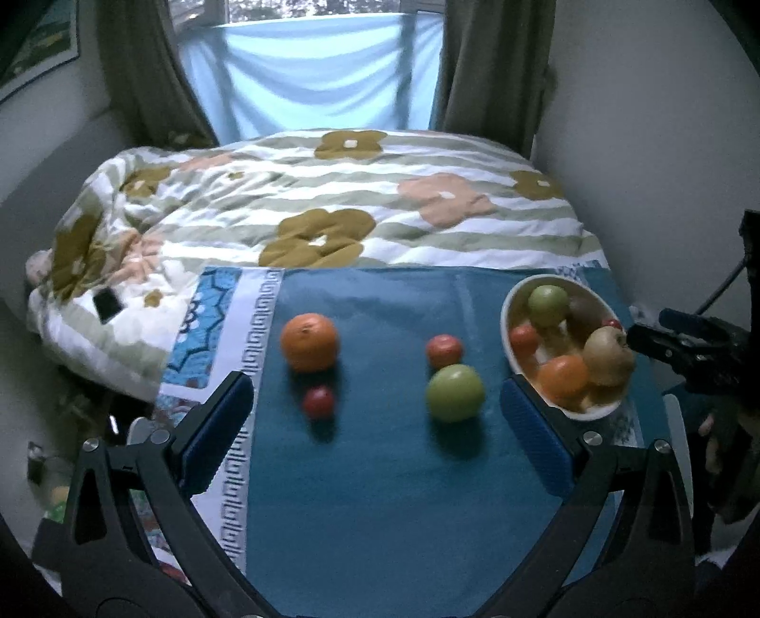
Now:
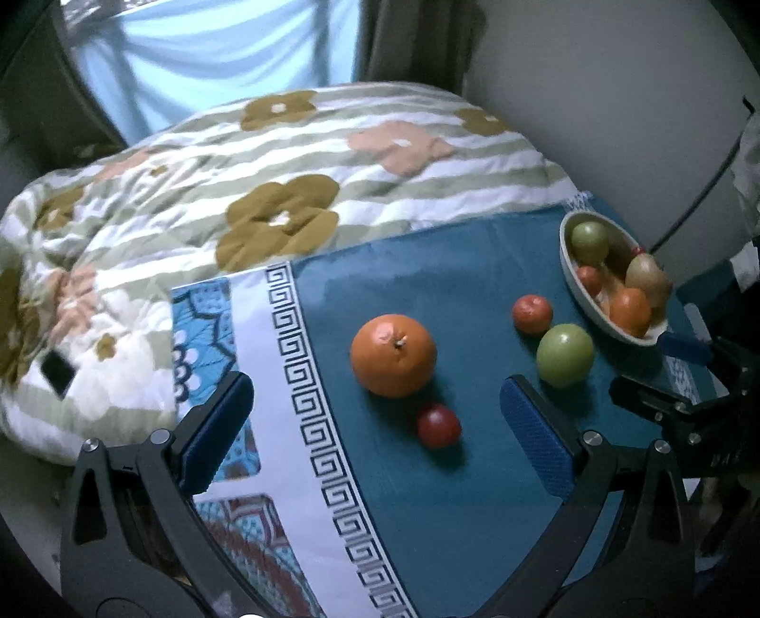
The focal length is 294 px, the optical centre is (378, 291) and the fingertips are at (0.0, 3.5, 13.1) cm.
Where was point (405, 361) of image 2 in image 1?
[306, 342]
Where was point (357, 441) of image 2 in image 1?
[268, 394]
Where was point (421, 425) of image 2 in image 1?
[307, 396]
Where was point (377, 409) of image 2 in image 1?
[291, 377]
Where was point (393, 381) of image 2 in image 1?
[296, 355]
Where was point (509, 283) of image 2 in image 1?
[444, 322]
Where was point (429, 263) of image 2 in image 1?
[380, 292]
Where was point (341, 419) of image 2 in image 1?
[266, 375]
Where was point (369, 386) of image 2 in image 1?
[284, 355]
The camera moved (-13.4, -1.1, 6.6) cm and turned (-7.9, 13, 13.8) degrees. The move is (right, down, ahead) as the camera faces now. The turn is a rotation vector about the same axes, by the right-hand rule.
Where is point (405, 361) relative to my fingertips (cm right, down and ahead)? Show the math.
Same point in image 1: (306, 342)
Lens distortion: small
With the camera's turn undone = (306, 342) rotated by (7.9, -13, -13.8) degrees = (243, 329)
Parallax in x = 243 - 405 = -162 px
Pixels from centre = 243 - 378 = -135 px
Depth = (focal length * move right - pixels from centre * move ahead) / parallax = (294 * (-13.4) - (-135) * 6.6) / (-162) = (-3939.6 - (-891)) / (-162) = -3048.6 / (-162) = 18.8 cm
Right of the camera = (x - centre x) * depth / focal length = (405 - 378) * 18.8 / 294 = 1.7 cm
Down from the camera = (y - centre y) * depth / focal length = (361 - 291) * 18.8 / 294 = 4.5 cm
Offset = (right, down, depth) - fingertips = (1.7, 4.5, 18.8) - (0.0, 3.5, 13.1) = (1.7, 1.0, 5.7) cm
Between the fingers? no
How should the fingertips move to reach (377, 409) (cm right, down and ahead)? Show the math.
Same point in image 1: (291, 377)
Lens distortion: small
With the camera's turn undone = (291, 377) rotated by (7.9, -13, -13.8) degrees = (238, 368)
Parallax in x = 238 - 377 = -139 px
Pixels from centre = 238 - 378 = -140 px
Depth = (focal length * move right - pixels from centre * move ahead) / parallax = (294 * (-13.4) - (-140) * 6.6) / (-139) = (-3939.6 - (-924)) / (-139) = -3015.6 / (-139) = 21.7 cm
Right of the camera: about -0.1 cm
Down from the camera: about 9.2 cm
Offset = (right, down, depth) - fingertips = (-0.1, 9.2, 21.7) - (0.0, 3.5, 13.1) = (-0.1, 5.7, 8.6) cm
Between the fingers? no
